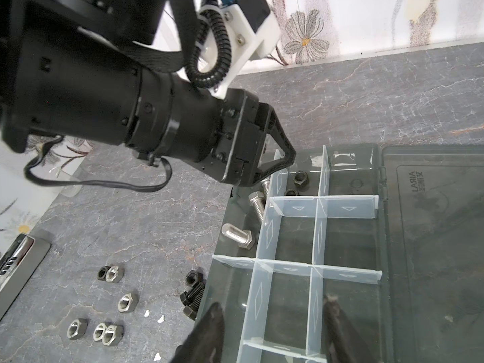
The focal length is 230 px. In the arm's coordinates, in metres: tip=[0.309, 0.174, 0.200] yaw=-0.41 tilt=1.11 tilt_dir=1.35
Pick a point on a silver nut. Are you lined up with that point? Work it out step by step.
Silver nut: at (128, 301)
Where the gripper would land if it went straight down: (332, 341)
Offset right in the picture ≈ -0.308 m
Offset up in the picture ≈ 0.051 m
Picture right, in the arm's axes = (cos(yaw), sin(yaw)) = (cos(-0.41), sin(-0.41)) = (0.917, -0.399)
Picture up, in the arm's axes = (-sin(yaw), cos(yaw)) = (0.399, 0.917)
Move = offset right × picture right + offset up × picture up = -0.308 × (0.917, -0.399) + 0.051 × (0.399, 0.917) = (-0.262, 0.170) m
Target = tip + move = (0.309, 0.174) + (-0.262, 0.170) = (0.047, 0.344) m
Distance to move = √((-0.262)² + 0.170²) = 0.312 m
Lined up (within 0.02 m)? 0.312 ≥ 0.02, so no
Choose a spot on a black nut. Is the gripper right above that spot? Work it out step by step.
Black nut: at (300, 179)
Where the gripper would land if it went straight down: (332, 341)
Offset right in the picture ≈ -0.016 m
Offset up in the picture ≈ 0.195 m
Picture right, in the arm's axes = (cos(yaw), sin(yaw)) = (cos(-0.41), sin(-0.41)) = (0.917, -0.399)
Picture up, in the arm's axes = (-sin(yaw), cos(yaw)) = (0.399, 0.917)
Move = offset right × picture right + offset up × picture up = -0.016 × (0.917, -0.399) + 0.195 × (0.399, 0.917) = (0.063, 0.185) m
Target = tip + move = (0.309, 0.174) + (0.063, 0.185) = (0.372, 0.359) m
Distance to move = √(0.063² + 0.185²) = 0.195 m
Lined up (within 0.02 m)? 0.195 ≥ 0.02, so no
